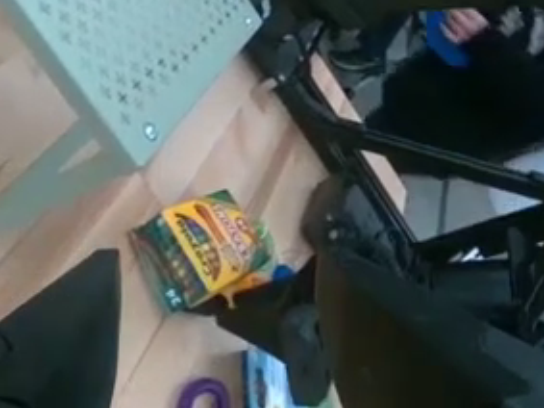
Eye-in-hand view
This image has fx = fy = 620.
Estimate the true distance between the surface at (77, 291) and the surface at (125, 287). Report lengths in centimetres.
37.8
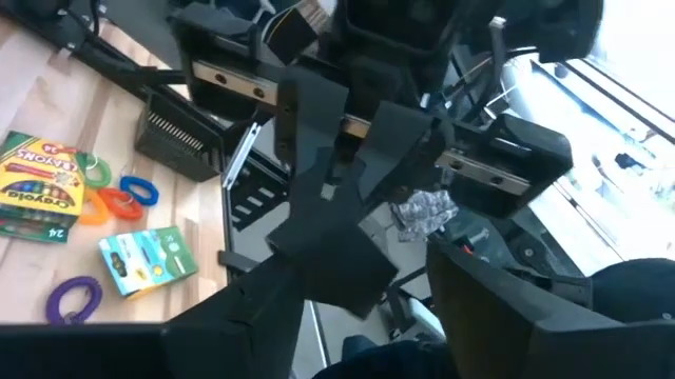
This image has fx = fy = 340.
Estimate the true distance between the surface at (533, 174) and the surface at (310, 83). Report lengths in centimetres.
11.0
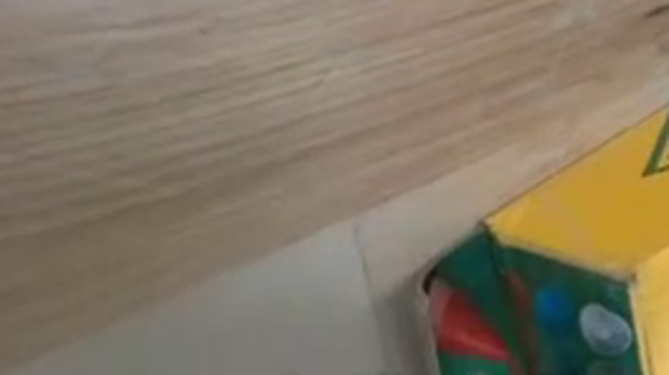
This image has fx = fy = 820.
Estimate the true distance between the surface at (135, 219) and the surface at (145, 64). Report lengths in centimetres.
1.6
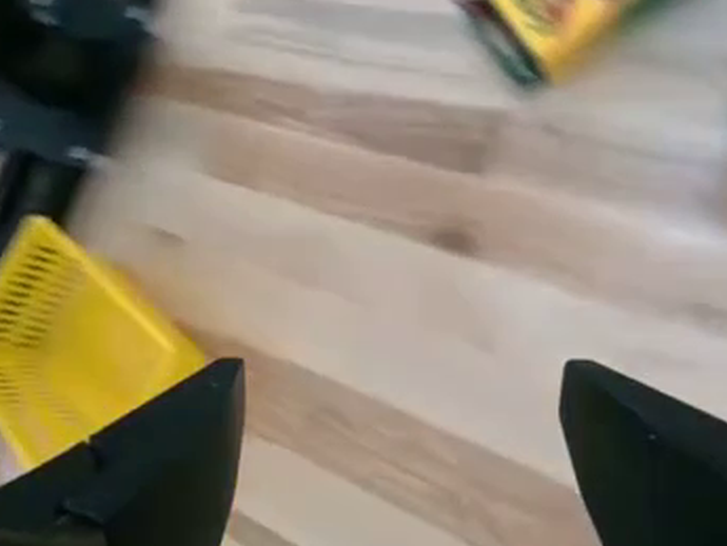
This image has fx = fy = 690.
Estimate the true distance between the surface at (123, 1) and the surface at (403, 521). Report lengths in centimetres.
40.0
